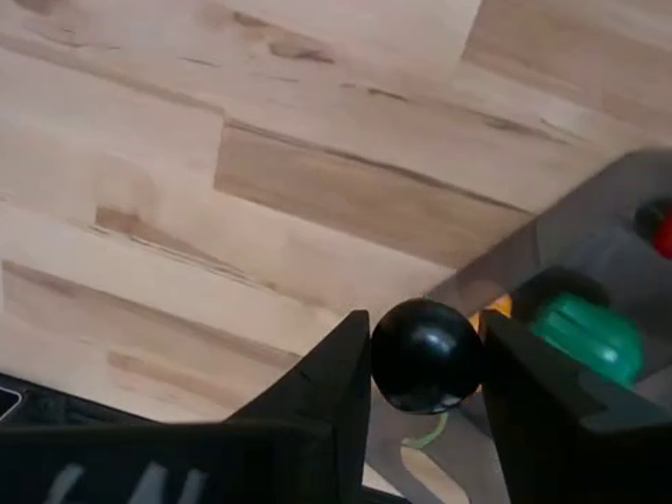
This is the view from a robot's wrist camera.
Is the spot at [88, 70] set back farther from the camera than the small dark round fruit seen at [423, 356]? yes
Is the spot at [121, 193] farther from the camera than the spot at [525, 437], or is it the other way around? spot at [121, 193]
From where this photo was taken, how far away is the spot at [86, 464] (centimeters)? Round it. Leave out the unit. 4
